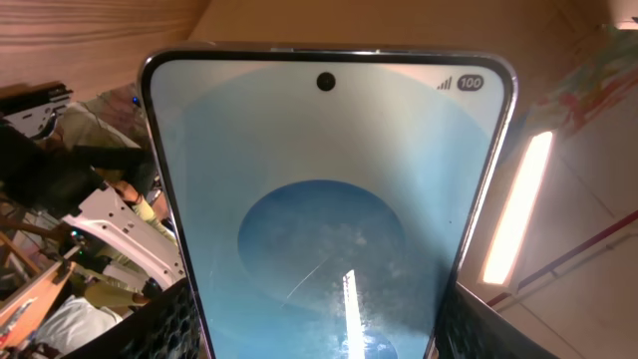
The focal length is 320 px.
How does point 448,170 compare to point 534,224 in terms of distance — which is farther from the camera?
point 534,224

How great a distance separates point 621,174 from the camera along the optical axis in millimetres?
2008

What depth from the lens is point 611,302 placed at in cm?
178.2

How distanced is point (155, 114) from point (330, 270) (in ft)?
0.172

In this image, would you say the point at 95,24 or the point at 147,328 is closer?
the point at 147,328

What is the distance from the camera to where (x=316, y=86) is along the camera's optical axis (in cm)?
6.1

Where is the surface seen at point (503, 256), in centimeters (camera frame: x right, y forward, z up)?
(108.5, 189.1, -44.9)

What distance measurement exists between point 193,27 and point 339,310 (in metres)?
0.893

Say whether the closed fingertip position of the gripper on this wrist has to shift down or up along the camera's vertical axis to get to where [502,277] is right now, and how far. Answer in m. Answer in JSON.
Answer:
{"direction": "down", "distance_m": 0.524}

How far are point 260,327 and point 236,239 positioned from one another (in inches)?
1.13

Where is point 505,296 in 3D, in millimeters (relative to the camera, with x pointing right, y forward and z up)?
(1171, 2016, -731)

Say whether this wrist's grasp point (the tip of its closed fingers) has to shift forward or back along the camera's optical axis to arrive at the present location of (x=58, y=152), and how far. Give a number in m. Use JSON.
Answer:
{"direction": "forward", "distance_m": 0.334}

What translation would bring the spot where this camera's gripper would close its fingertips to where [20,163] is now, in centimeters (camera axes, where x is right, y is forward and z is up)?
(-38.1, 31.2, 5.6)

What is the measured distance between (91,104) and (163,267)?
212.5 centimetres

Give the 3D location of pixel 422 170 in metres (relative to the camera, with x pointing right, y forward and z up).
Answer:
(0.022, 0.068, 0.002)

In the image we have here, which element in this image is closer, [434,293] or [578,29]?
[434,293]

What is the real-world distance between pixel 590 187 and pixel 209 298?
2.724 m

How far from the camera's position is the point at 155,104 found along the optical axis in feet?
0.210

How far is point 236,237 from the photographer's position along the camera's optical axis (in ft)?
0.250

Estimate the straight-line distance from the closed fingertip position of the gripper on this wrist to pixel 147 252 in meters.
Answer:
0.453

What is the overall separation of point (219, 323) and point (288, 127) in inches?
2.31

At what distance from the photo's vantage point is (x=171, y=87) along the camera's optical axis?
0.062 m

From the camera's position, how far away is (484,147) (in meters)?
0.065

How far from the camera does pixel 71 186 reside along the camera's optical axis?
0.412 metres

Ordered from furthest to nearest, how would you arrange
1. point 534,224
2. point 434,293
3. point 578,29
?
1. point 534,224
2. point 578,29
3. point 434,293

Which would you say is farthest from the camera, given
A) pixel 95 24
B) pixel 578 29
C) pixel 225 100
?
pixel 578 29

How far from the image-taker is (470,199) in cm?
7.1
